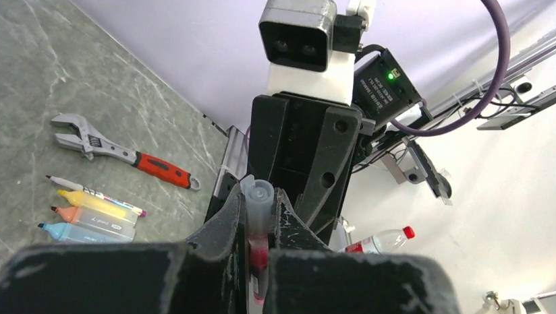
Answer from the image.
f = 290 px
Prompt: Figure out the depth difference between point (460, 149) and the closer point (32, 229)
Answer in centimetres. Just the number.
Response: 66.3

Prompt: Figure out the depth difference between point (544, 162) and the closer point (337, 167)
Answer in centimetres. Just the number.
Response: 83.6

Prompt: Figure out the depth difference between point (428, 98) and the closer point (121, 280)
Answer in centimetres. Just the number.
Response: 73.9

Prompt: Work out how far point (13, 155) is from the camera's viewpoint. Answer in centimetres. Just the number.
Response: 34.8

Prompt: Any idea how far point (32, 229) is from point (544, 162)? Answer in centimetres. Just the number.
Response: 139.0

